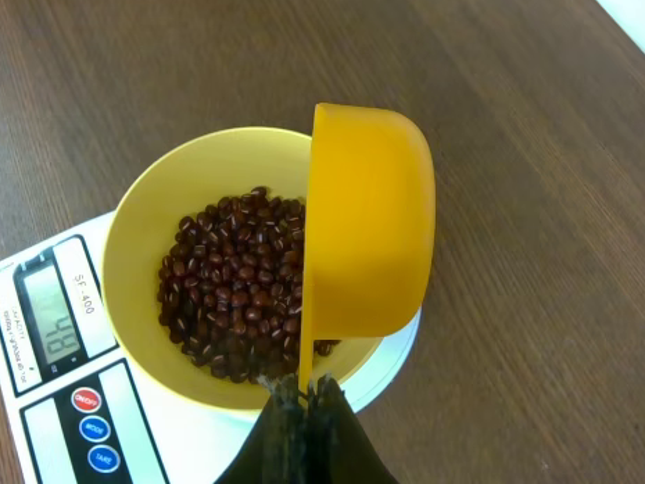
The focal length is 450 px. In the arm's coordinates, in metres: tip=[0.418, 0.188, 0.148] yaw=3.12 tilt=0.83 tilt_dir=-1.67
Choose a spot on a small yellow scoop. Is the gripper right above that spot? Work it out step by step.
Small yellow scoop: at (369, 235)
Going straight down, the gripper lands at: (287, 413)
Offset right in the image: about 0.011 m
Offset up in the image: about 0.034 m
Image right, in the arm's axes = (cos(yaw), sin(yaw)) = (cos(3.12), sin(3.12)) = (-1.000, 0.022)
Image up, in the arm's axes = (-sin(yaw), cos(yaw)) = (-0.022, -1.000)
Move = offset right * image right + offset up * image up = 0.011 * (-1.000, 0.022) + 0.034 * (-0.022, -1.000) = (-0.012, -0.034) m
New position = tip + move = (0.418, 0.188) + (-0.012, -0.034) = (0.406, 0.154) m
Length of the move = sqrt((-0.012)^2 + (-0.034)^2) = 0.036 m
Lined up (within 0.02 m)? 0.036 >= 0.02, so no
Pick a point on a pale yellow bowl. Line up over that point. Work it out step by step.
Pale yellow bowl: at (138, 248)
Going straight down, the gripper lands at: (287, 413)
Offset right in the image: about -0.068 m
Offset up in the image: about 0.063 m
Image right, in the arm's axes = (cos(yaw), sin(yaw)) = (cos(3.12), sin(3.12)) = (-1.000, 0.022)
Image up, in the arm's axes = (-sin(yaw), cos(yaw)) = (-0.022, -1.000)
Move = offset right * image right + offset up * image up = -0.068 * (-1.000, 0.022) + 0.063 * (-0.022, -1.000) = (0.067, -0.064) m
New position = tip + move = (0.418, 0.188) + (0.067, -0.064) = (0.485, 0.124) m
Length of the move = sqrt(0.067^2 + (-0.064)^2) = 0.093 m
Lined up before the move (within 0.02 m)? 0.093 >= 0.02, so no
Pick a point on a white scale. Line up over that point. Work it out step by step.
White scale: at (56, 400)
Going straight down, the gripper lands at: (287, 413)
Offset right in the image: about -0.113 m
Offset up in the image: about 0.004 m
Image right, in the arm's axes = (cos(yaw), sin(yaw)) = (cos(3.12), sin(3.12)) = (-1.000, 0.022)
Image up, in the arm's axes = (-sin(yaw), cos(yaw)) = (-0.022, -1.000)
Move = offset right * image right + offset up * image up = -0.113 * (-1.000, 0.022) + 0.004 * (-0.022, -1.000) = (0.113, -0.006) m
New position = tip + move = (0.418, 0.188) + (0.113, -0.006) = (0.531, 0.182) m
Length of the move = sqrt(0.113^2 + (-0.006)^2) = 0.113 m
Lined up before the move (within 0.02 m)? 0.113 >= 0.02, so no
